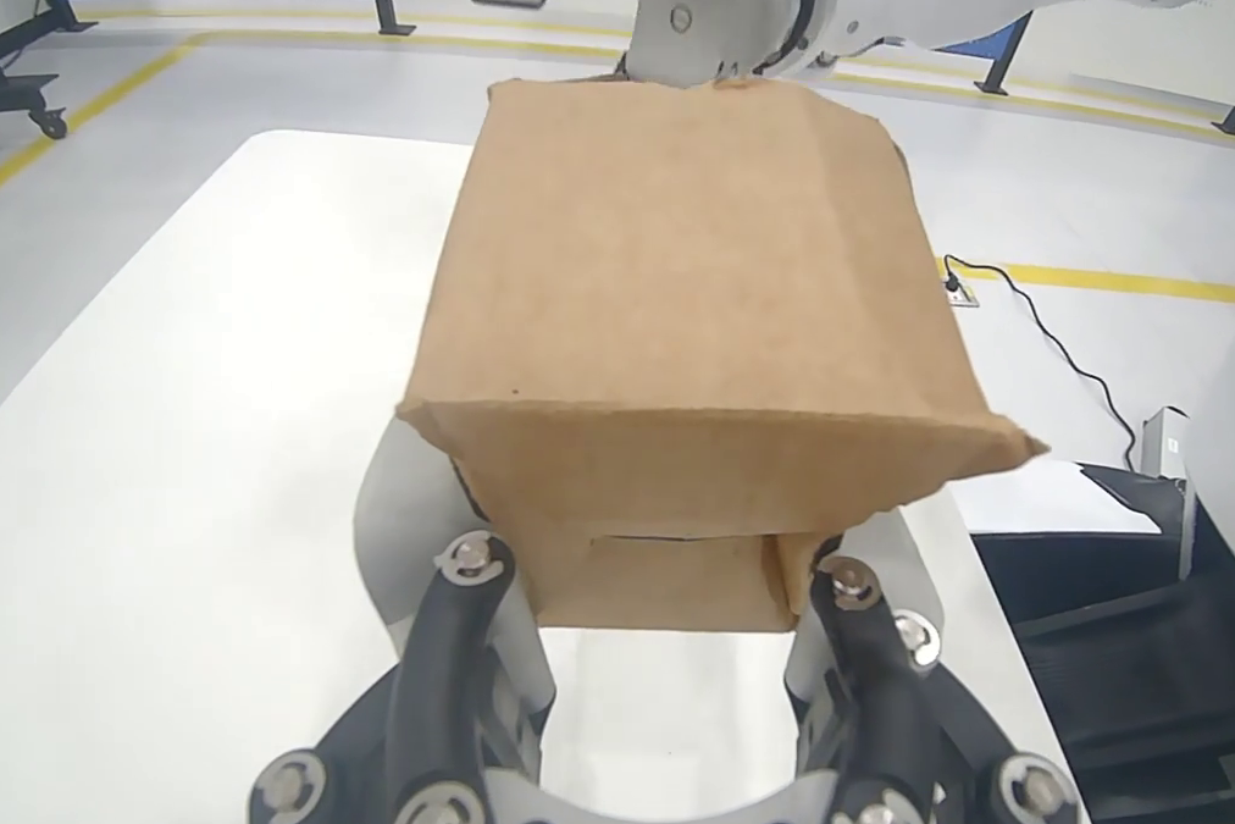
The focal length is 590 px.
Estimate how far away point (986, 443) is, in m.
0.074
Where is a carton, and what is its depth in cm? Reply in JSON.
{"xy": [691, 297], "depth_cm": 7.7}
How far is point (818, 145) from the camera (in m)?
0.097
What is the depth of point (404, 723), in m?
0.071
